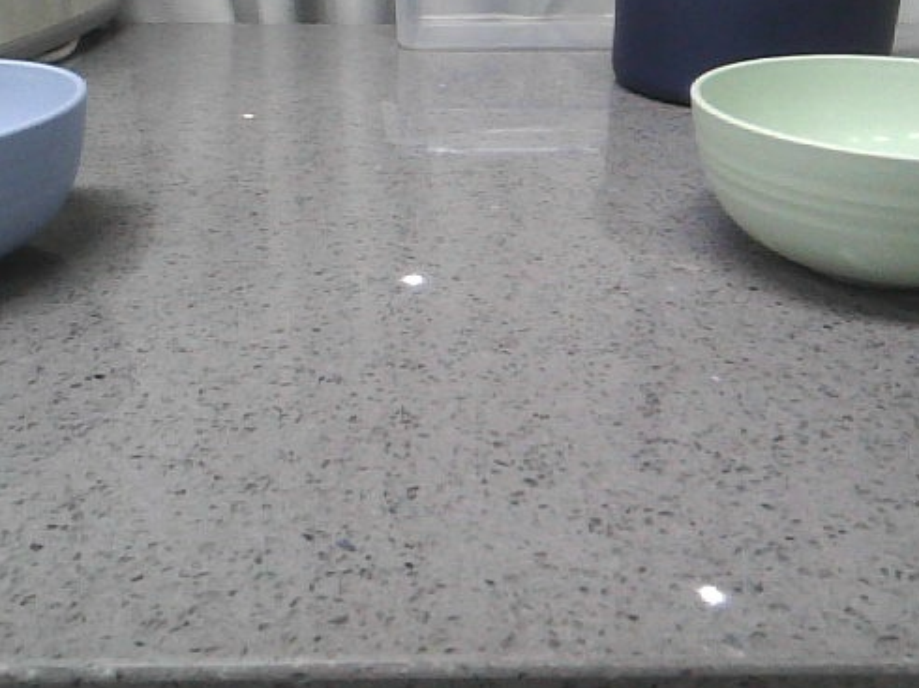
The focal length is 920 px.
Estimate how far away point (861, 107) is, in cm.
37.2
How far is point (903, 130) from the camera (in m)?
0.367
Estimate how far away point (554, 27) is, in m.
0.786
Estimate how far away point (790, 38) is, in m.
0.479
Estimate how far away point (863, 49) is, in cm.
49.6
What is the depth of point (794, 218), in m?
0.281
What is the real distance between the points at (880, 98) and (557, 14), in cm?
44.7
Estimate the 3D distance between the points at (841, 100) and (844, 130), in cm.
1.2
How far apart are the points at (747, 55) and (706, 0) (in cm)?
3.6
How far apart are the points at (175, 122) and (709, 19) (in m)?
0.472
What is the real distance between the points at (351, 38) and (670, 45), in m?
0.351
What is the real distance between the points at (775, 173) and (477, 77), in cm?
40.1
